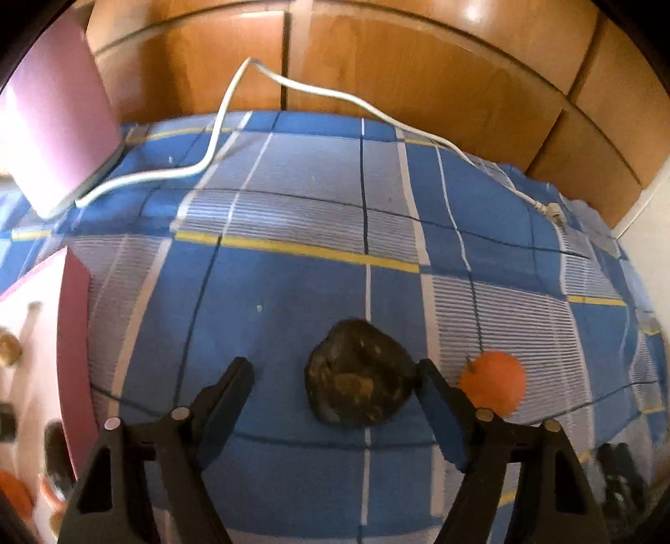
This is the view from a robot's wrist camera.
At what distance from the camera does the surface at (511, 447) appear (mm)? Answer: 51
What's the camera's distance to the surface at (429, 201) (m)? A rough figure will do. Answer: 0.20
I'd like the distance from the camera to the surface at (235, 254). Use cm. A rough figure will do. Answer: 15
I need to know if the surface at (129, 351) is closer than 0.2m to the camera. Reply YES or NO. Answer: YES
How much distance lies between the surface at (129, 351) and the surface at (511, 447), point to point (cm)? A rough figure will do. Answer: 17
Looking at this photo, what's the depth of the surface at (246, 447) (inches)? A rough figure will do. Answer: 4
